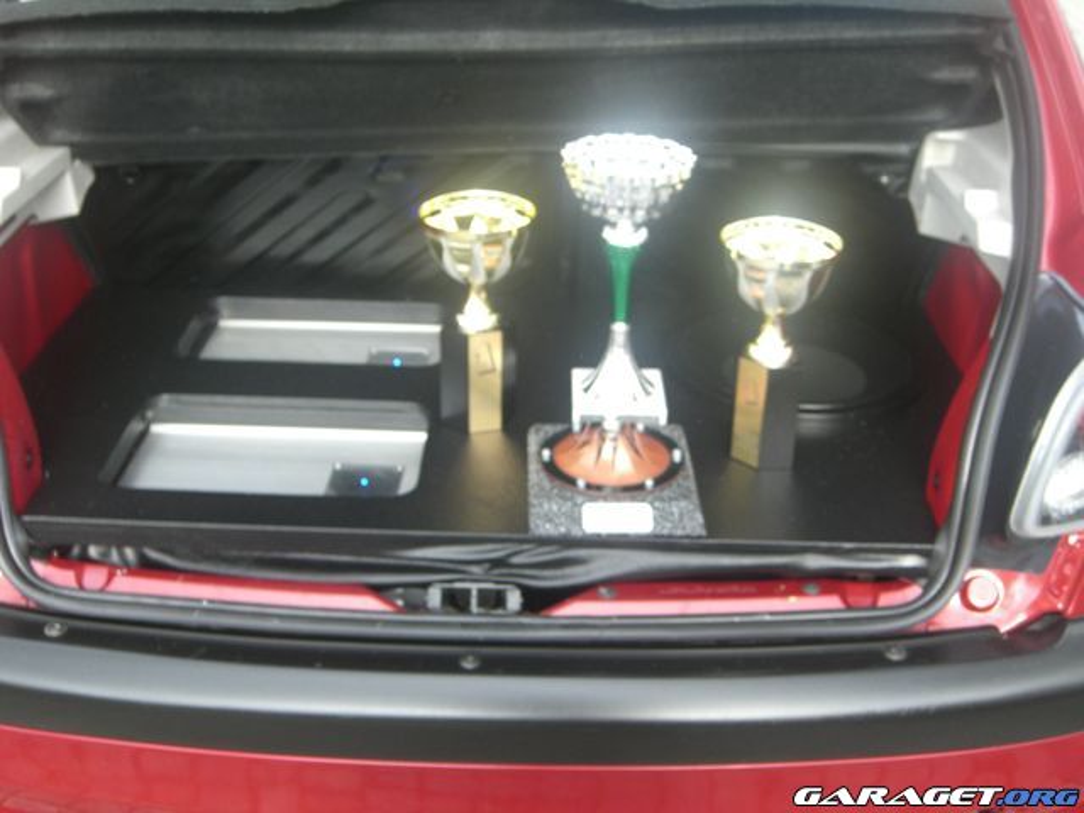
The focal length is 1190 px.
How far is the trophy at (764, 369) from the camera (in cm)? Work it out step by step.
Edges: (780, 216), (780, 470)
Real span ≈ 28.6 cm
Span in pixels = 470 − 216 = 254 px
Depth = focal length × real span / span in pixels = 1190 × 28.6 / 254 = 134.0 cm
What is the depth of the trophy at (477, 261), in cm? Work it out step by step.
Edges: (446, 192), (500, 430)
Real span ≈ 28.9 cm
Span in pixels = √((500 − 446)² + (430 − 192)²) = 244 px
Depth = focal length × real span / span in pixels = 1190 × 28.9 / 244 = 140.9 cm
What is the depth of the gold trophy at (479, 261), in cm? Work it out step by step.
Edges: (443, 193), (499, 431)
Real span ≈ 29.0 cm
Span in pixels = √((499 − 443)² + (431 − 193)²) = 244 px
Depth = focal length × real span / span in pixels = 1190 × 29.0 / 244 = 141.4 cm
